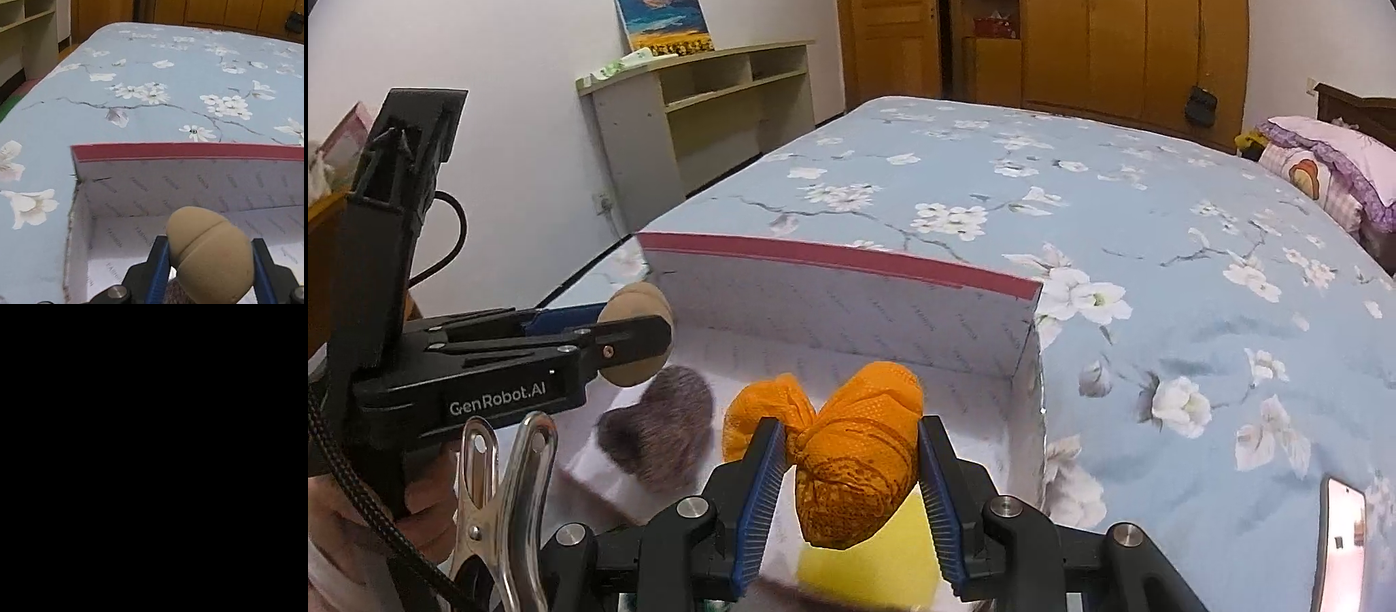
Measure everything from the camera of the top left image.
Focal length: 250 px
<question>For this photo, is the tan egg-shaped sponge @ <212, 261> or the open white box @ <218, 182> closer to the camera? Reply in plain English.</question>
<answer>Looking at the tan egg-shaped sponge @ <212, 261> and the open white box @ <218, 182>, what sits nearer the lens is the tan egg-shaped sponge.</answer>
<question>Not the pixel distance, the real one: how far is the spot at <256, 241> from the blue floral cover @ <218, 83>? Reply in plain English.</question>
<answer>The vector from the spot at <256, 241> to the blue floral cover @ <218, 83> has a length of 46.4 centimeters.</answer>
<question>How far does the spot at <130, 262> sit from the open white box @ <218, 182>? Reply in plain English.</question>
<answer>Between the open white box @ <218, 182> and the spot at <130, 262>, the distance is 10.3 centimeters.</answer>
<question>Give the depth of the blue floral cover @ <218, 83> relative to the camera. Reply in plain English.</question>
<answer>The z-distance from the camera to the blue floral cover @ <218, 83> is 51.8 centimeters.</answer>
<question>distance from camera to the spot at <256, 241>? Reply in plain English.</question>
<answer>The image puts the spot at <256, 241> at a depth of 10.4 centimeters.</answer>
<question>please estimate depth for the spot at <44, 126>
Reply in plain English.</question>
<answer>The spot at <44, 126> sits 37.5 centimeters from the camera.</answer>
